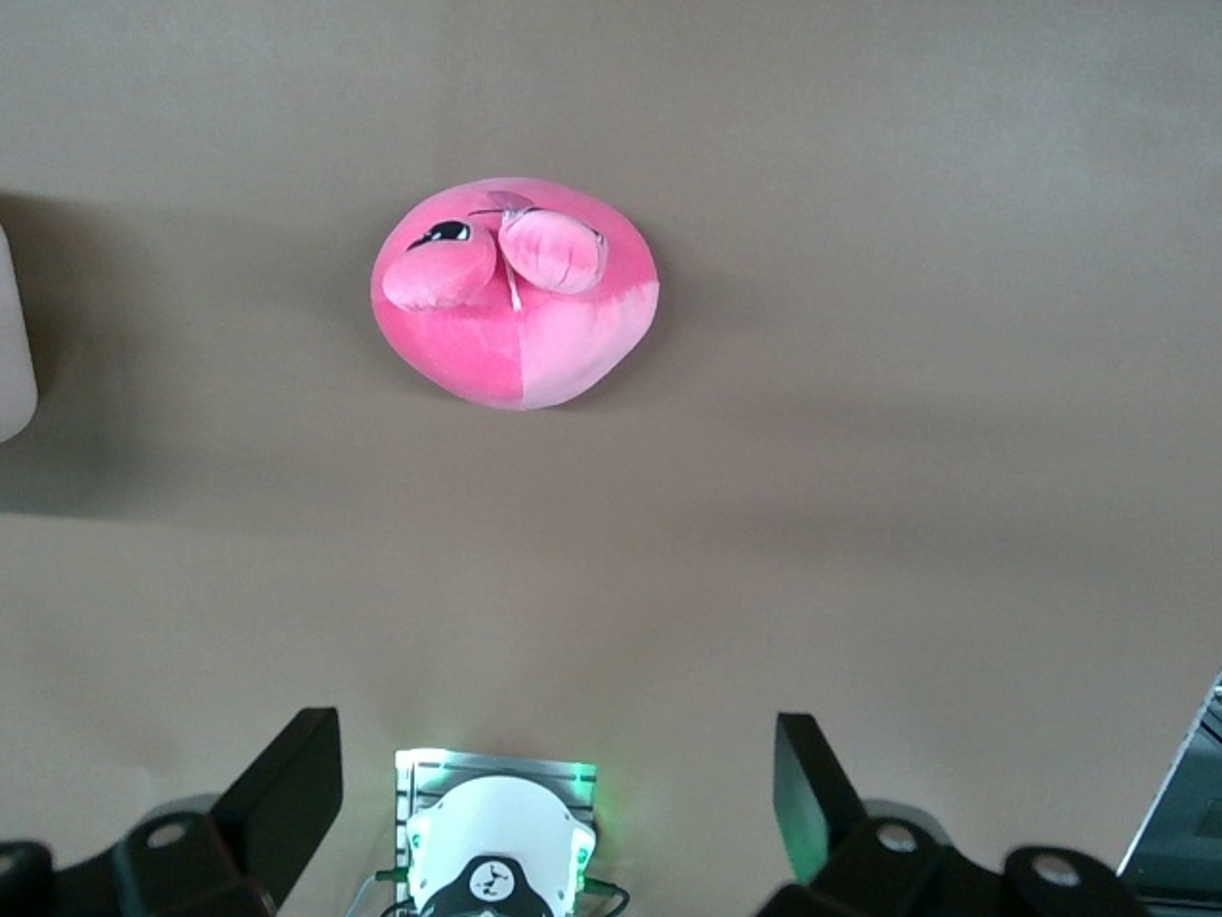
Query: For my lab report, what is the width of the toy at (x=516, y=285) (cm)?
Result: Probably around 15.2 centimeters.
